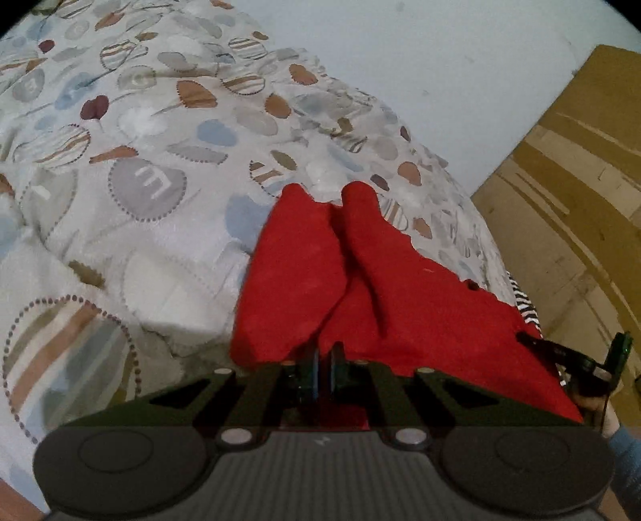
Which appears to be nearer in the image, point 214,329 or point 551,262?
point 214,329

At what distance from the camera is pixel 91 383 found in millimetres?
101

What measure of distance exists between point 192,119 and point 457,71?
147.2 cm

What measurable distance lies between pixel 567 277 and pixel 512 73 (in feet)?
3.706

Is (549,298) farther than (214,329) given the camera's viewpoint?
Yes

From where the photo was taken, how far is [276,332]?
6.66 inches

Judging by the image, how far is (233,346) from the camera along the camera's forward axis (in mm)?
161

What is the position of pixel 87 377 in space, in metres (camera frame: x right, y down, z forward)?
(-0.112, 0.047, 0.101)

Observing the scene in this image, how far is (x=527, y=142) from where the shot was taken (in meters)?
1.259

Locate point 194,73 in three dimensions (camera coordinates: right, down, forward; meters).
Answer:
(-0.173, -0.272, 0.298)

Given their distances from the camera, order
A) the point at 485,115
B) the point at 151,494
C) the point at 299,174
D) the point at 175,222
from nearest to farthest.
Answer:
the point at 151,494 → the point at 175,222 → the point at 299,174 → the point at 485,115

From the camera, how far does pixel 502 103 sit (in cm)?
119.7

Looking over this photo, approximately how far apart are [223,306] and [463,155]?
1.656 meters

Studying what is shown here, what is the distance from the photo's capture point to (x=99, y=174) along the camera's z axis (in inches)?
6.06

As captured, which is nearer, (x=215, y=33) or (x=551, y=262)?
(x=215, y=33)

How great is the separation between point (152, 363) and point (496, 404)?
148 mm

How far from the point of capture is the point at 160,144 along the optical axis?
22.5 centimetres

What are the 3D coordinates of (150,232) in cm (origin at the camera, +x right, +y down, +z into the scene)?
(-11.2, -3.0, 16.8)

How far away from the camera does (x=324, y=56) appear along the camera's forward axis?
3.687 ft

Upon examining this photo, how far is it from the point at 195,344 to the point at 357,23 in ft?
4.983

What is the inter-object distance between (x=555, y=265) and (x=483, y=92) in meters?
0.968

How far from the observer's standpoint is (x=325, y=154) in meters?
0.421

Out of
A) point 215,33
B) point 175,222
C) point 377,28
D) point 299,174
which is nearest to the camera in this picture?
point 175,222
